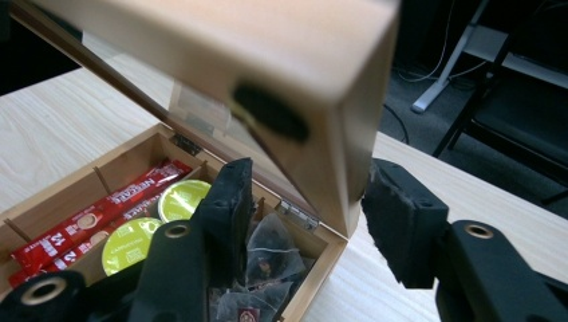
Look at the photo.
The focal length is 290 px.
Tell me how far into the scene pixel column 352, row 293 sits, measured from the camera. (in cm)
28.1 cm.
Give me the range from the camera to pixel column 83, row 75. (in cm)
48.5 cm.
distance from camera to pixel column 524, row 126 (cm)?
87.9 cm.
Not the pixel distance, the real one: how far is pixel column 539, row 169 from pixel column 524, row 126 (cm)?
13.4 cm.
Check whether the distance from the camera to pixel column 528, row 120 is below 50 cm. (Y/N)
N.
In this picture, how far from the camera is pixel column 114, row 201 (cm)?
25.9 cm.
